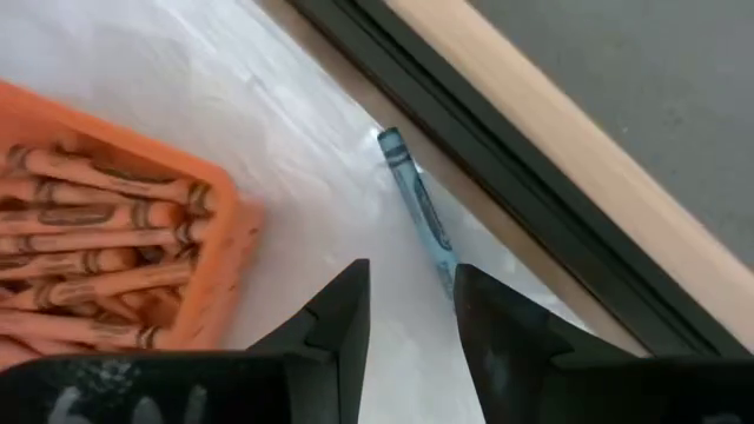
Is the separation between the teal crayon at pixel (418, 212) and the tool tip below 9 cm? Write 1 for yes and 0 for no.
1

